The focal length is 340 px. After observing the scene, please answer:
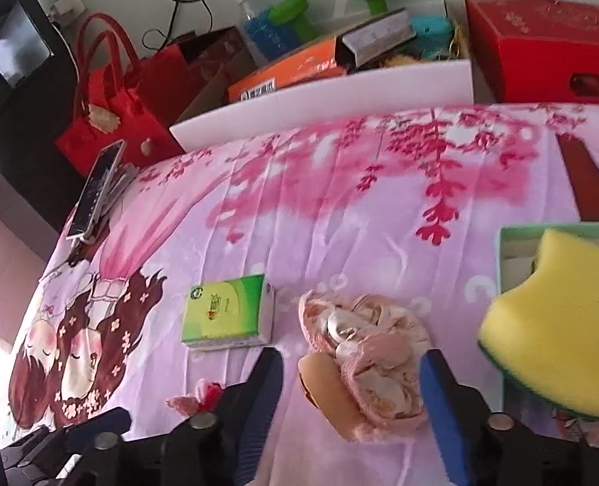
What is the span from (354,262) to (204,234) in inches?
6.22

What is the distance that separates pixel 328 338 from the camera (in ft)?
0.574

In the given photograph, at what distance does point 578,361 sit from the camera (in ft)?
0.294

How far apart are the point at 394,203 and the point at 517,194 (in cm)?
9.6

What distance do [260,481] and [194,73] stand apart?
22.66 inches

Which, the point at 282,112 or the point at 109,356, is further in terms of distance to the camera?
the point at 282,112

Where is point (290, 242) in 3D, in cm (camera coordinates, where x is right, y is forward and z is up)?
(-0.7, 27.1, 0.0)

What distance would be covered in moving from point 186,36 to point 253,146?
0.433 metres

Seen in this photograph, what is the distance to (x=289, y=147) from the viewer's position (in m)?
0.357

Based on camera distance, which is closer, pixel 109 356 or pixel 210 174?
pixel 109 356

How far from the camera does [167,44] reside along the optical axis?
0.646m

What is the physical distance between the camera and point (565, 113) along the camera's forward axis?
0.240 metres

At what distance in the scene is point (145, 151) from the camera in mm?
522

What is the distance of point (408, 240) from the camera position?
22.8 cm

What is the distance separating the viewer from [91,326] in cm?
31.5

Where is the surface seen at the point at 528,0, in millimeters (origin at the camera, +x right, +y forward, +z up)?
(359, 367, 424)

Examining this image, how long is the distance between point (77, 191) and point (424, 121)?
0.659 m

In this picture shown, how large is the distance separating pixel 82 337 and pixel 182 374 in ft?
0.568

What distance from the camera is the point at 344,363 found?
0.475 feet

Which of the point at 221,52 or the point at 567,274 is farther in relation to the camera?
the point at 221,52

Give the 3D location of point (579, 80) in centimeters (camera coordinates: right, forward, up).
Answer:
(32.7, 27.4, 21.0)

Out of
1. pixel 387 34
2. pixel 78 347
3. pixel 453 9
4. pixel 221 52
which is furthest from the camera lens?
pixel 221 52

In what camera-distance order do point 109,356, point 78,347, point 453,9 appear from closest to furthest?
point 109,356 → point 78,347 → point 453,9
